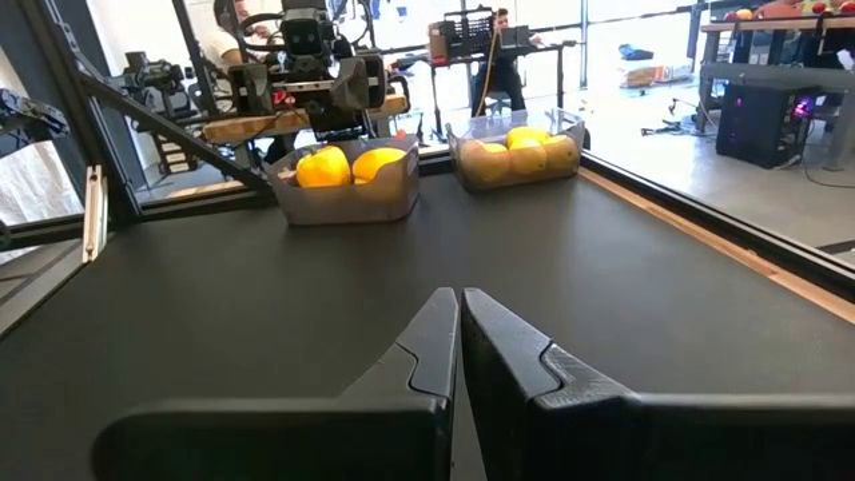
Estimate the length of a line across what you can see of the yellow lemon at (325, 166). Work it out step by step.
Actual span ≈ 7.3 cm
Edge pixels: (297, 168), (348, 165)
Span in pixels = √((348 - 297)² + (168 - 165)²) = 51 px
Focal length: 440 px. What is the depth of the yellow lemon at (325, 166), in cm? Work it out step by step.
Distance = focal length × actual span / span in pixels = 440 × 7.3 / 51 = 63.0 cm
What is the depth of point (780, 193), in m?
2.338
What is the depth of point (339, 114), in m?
0.672
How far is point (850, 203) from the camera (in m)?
2.139
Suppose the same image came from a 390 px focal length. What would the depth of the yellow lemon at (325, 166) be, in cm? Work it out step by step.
Distance = focal length × actual span / span in pixels = 390 × 7.3 / 51 = 55.8 cm
